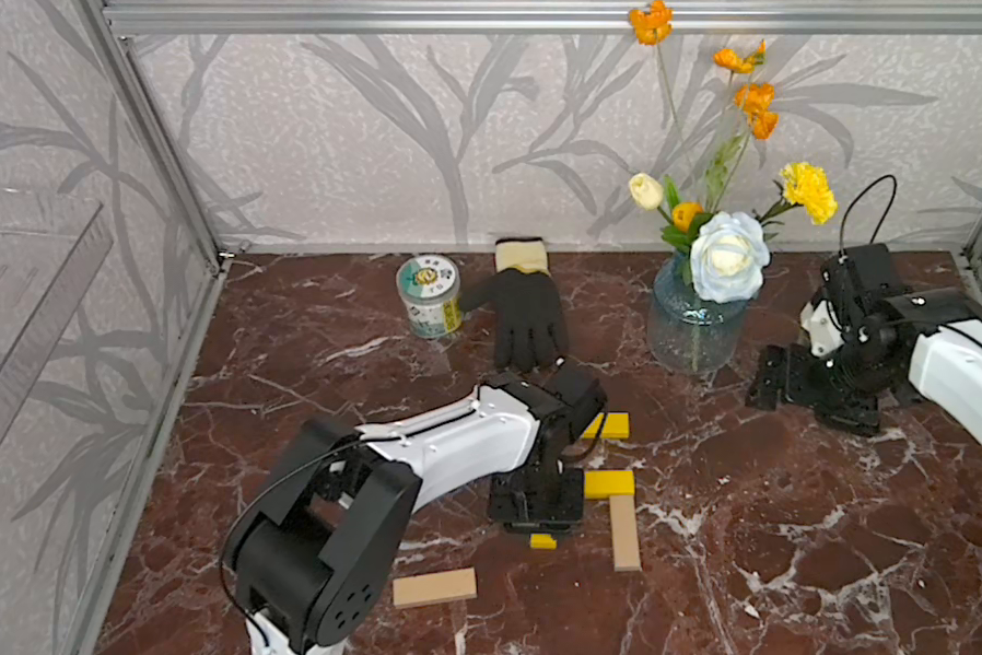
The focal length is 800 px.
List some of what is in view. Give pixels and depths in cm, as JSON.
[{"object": "lower left wooden block", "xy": [453, 584], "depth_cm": 89.5}, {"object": "green tin can", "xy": [429, 284], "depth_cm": 108.4}, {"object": "black glove on stand", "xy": [525, 306], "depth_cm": 115.8}]
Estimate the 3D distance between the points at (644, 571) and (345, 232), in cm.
69.2
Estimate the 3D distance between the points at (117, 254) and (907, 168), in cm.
109.8
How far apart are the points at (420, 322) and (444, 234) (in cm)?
20.4
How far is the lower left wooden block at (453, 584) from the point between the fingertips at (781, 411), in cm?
41.3
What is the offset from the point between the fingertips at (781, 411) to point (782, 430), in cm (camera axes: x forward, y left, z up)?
13.8, -3.9, -4.0
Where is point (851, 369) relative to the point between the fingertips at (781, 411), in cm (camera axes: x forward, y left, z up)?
-15.6, -2.2, 5.7
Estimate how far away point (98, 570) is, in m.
0.97
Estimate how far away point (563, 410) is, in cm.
71.7
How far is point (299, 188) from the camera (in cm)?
118.6
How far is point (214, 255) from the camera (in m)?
1.24
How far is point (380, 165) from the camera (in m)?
1.16
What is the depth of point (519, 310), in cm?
115.3
